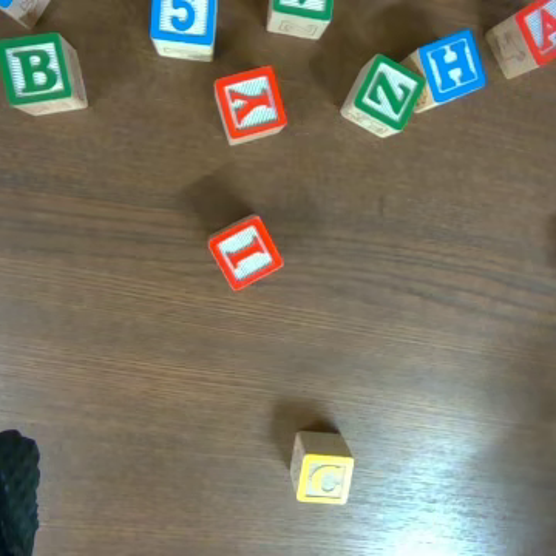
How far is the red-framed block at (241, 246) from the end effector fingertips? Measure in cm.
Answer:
Around 17.5 cm
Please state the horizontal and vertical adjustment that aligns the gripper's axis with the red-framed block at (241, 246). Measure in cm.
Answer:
2.2 cm left; 2.8 cm down
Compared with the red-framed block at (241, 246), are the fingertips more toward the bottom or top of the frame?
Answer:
Bottom
